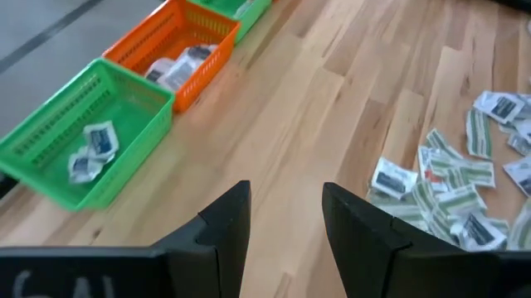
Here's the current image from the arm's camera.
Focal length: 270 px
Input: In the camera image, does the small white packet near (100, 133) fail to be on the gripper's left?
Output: no
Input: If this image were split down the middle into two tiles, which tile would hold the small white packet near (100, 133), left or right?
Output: left
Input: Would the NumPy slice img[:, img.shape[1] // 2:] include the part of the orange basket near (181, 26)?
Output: no
